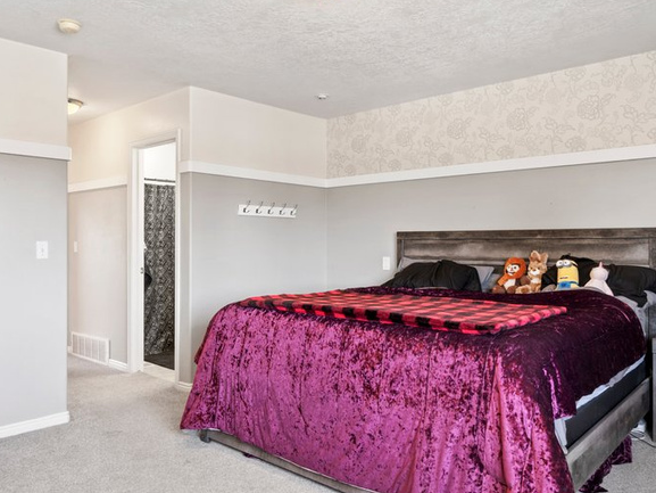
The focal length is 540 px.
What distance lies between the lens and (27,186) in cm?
347

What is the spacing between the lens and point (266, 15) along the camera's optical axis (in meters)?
3.00

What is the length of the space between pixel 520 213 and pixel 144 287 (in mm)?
3484

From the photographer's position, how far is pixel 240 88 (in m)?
4.35

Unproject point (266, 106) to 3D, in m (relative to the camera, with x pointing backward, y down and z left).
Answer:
(-4.88, -1.26, 0.55)

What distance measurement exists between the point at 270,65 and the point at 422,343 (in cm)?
243

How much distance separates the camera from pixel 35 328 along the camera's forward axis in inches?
138

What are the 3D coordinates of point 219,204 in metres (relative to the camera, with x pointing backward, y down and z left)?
(-4.49, -0.35, 0.89)

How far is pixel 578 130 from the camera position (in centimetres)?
379

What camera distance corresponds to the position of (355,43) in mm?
3399

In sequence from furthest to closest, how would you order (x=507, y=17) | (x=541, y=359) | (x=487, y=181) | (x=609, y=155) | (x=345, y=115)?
(x=345, y=115)
(x=487, y=181)
(x=609, y=155)
(x=507, y=17)
(x=541, y=359)

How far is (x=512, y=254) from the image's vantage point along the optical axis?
4.04 metres

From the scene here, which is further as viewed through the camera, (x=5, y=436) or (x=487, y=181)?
(x=487, y=181)

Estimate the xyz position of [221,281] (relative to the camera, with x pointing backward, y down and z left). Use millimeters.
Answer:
(-4502, 297, 888)

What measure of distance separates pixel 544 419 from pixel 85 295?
191 inches

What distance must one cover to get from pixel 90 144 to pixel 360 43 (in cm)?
332

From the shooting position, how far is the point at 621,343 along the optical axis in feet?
8.84

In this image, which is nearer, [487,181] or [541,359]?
[541,359]

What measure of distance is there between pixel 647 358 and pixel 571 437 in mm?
1388

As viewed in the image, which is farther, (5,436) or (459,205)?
(459,205)

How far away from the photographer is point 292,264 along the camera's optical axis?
5.10 metres

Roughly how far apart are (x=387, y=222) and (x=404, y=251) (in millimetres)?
339

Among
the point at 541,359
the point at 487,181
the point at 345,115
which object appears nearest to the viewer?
the point at 541,359
